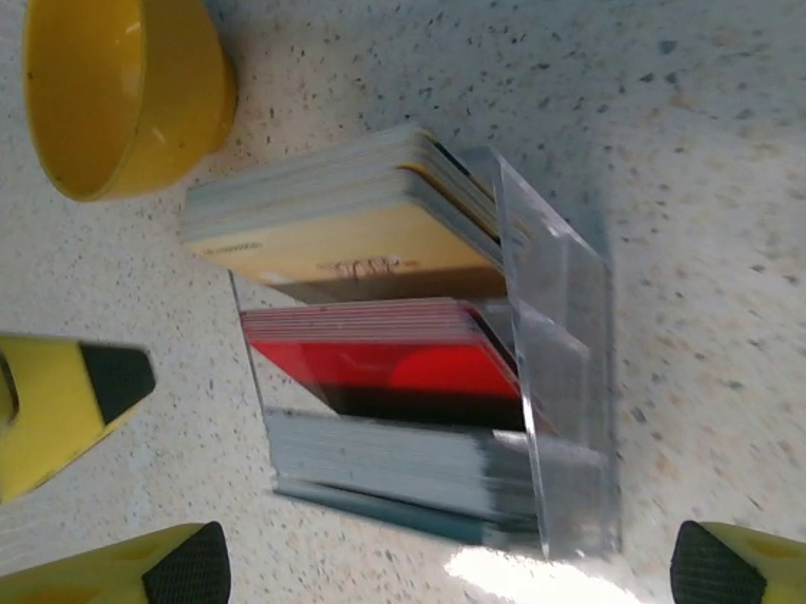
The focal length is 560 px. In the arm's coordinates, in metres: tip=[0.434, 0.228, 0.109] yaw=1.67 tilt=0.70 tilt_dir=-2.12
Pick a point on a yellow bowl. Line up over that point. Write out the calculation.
Yellow bowl: pixel (118, 85)
Where the gripper would land: (625, 436)
Error right in the image ~ -0.237 m
Error up in the image ~ 0.151 m
Image right, in the arm's axes = (cos(yaw), sin(yaw)) = (cos(1.67), sin(1.67)) = (-0.099, 0.995)
Image up, in the arm's axes = (-sin(yaw), cos(yaw)) = (-0.995, -0.099)
Move = error right * image right + error up * image up = -0.237 * (-0.099, 0.995) + 0.151 * (-0.995, -0.099) = (-0.127, -0.251) m
Goal = tip + move = (0.434, 0.228) + (-0.127, -0.251) = (0.307, -0.023) m
Distance to move = sqrt((-0.127)**2 + (-0.251)**2) = 0.281 m
Lined up before the move (within 0.02 m)? 0.281 >= 0.02, so no
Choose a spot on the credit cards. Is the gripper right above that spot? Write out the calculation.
Credit cards: pixel (392, 357)
Where the gripper would land: (625, 436)
Error right in the image ~ -0.046 m
Error up in the image ~ 0.027 m
Image right, in the arm's axes = (cos(yaw), sin(yaw)) = (cos(1.67), sin(1.67)) = (-0.099, 0.995)
Image up, in the arm's axes = (-sin(yaw), cos(yaw)) = (-0.995, -0.099)
Move = error right * image right + error up * image up = -0.046 * (-0.099, 0.995) + 0.027 * (-0.995, -0.099) = (-0.022, -0.048) m
Goal = tip + move = (0.434, 0.228) + (-0.022, -0.048) = (0.412, 0.180) m
Distance to move = sqrt((-0.022)**2 + (-0.048)**2) = 0.053 m
Lined up (within 0.02 m)? 0.053 >= 0.02, so no
